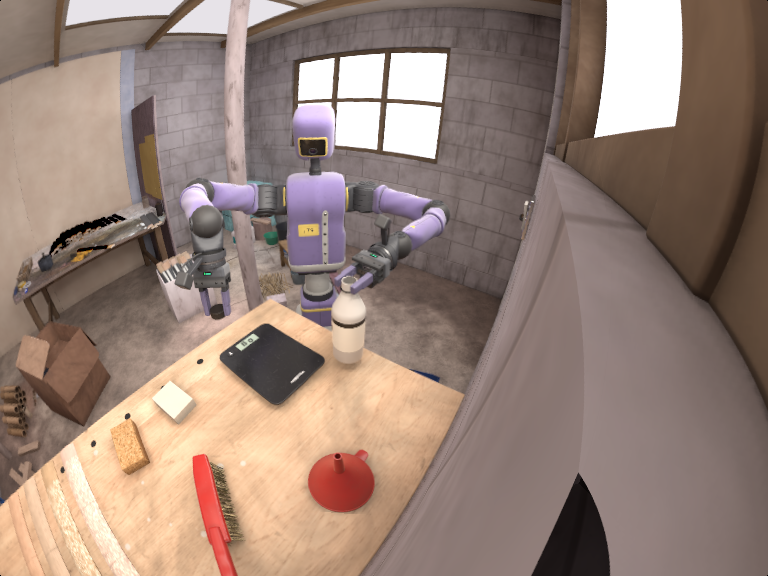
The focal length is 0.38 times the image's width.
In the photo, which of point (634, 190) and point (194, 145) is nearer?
point (634, 190)

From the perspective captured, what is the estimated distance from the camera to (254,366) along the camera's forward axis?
0.593 metres

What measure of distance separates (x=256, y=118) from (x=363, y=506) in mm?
4012

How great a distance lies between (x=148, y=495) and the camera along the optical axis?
30.1cm

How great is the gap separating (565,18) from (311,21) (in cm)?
265.8

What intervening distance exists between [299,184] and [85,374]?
5.849 feet

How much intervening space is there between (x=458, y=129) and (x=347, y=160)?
3.845 feet

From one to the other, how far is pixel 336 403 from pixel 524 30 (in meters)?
2.572

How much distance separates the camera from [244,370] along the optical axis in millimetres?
579

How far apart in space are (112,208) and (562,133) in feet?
12.026

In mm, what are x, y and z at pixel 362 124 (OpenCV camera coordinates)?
(-211, -1606, 2521)

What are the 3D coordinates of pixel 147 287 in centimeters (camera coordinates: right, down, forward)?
(-235.8, -0.5, 220.4)

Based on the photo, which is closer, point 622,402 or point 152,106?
point 622,402

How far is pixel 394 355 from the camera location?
1.872 meters

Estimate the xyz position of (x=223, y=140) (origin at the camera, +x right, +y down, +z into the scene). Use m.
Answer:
(-2.023, -1.859, 2.920)

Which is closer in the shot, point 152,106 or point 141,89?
point 152,106

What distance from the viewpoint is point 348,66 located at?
2.265 meters

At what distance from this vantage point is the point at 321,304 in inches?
41.47

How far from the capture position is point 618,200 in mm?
103

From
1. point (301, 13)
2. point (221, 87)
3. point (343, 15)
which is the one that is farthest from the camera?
point (221, 87)

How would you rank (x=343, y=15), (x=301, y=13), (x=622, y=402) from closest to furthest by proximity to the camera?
1. (x=622, y=402)
2. (x=301, y=13)
3. (x=343, y=15)

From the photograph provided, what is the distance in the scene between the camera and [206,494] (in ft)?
0.999

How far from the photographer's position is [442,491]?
0.075 m
